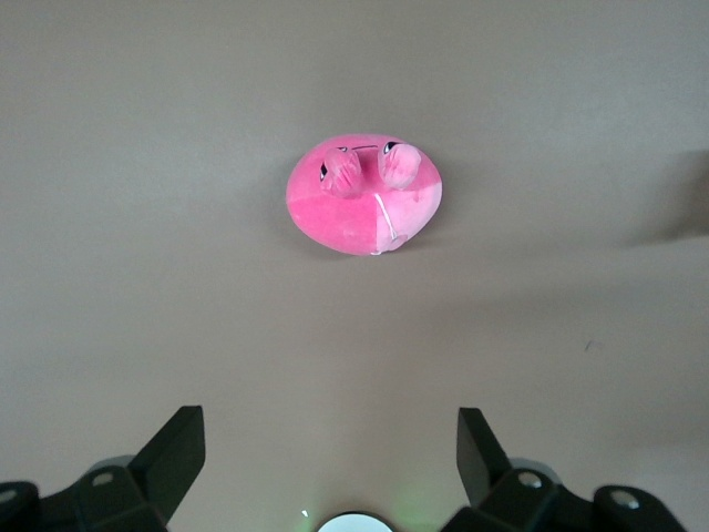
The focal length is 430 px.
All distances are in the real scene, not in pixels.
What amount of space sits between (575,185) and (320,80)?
0.384m

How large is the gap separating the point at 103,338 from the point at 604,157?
0.783 m

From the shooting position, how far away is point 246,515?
0.701m

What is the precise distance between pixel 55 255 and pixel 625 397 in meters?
0.887

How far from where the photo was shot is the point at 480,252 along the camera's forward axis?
61.9 centimetres

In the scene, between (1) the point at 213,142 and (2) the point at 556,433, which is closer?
(1) the point at 213,142

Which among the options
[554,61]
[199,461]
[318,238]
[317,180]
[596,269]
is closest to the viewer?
[199,461]

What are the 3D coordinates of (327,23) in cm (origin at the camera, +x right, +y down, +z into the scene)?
(-4.1, -33.2, 57.4)

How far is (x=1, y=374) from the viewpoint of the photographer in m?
0.672

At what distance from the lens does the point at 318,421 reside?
2.196ft

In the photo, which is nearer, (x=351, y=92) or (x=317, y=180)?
(x=317, y=180)

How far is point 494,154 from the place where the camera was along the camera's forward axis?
1.954ft

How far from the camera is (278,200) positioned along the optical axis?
61.5 cm

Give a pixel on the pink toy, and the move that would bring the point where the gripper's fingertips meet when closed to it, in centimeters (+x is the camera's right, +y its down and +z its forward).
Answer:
(363, 195), offset (1.7, -14.3, 30.1)

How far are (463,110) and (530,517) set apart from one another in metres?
0.576

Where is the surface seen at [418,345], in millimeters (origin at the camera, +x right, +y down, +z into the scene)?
(90, 111, 644)

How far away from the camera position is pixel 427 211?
501mm

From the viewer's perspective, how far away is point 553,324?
0.633m
